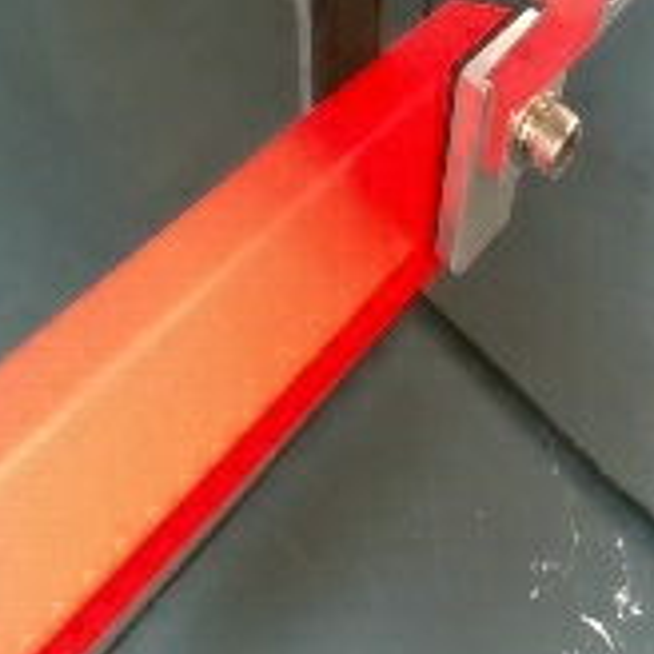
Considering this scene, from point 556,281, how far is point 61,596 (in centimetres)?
22.2

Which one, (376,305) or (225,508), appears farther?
(225,508)

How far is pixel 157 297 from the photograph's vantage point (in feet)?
0.353

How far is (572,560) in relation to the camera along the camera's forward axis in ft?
0.832

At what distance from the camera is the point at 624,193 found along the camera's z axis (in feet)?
0.824

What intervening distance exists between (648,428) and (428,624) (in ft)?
0.349

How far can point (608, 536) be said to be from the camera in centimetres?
25.7

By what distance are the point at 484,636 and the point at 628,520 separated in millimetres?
73

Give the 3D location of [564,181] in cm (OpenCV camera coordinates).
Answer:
(10.3, -4.7, 26.4)

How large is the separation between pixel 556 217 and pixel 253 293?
193mm

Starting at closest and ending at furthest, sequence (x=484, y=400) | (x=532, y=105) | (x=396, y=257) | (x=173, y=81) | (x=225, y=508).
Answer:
(x=532, y=105)
(x=396, y=257)
(x=173, y=81)
(x=225, y=508)
(x=484, y=400)

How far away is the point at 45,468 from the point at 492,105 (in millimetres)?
90

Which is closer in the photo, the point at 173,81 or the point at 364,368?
the point at 173,81

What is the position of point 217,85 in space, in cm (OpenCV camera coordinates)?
(-4.4, -7.2, 24.8)

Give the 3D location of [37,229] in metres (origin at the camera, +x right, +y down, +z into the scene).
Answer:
(-0.101, -0.026, 0.222)

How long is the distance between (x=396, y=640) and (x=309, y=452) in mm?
70

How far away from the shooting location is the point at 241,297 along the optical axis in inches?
4.41

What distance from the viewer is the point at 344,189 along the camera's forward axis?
4.75 inches

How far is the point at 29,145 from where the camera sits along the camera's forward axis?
21.9 centimetres

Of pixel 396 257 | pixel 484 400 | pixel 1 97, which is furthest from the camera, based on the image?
pixel 484 400

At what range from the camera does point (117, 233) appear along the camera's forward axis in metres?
0.234

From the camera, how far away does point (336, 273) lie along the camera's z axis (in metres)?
0.125

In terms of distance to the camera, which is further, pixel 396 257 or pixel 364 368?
pixel 364 368
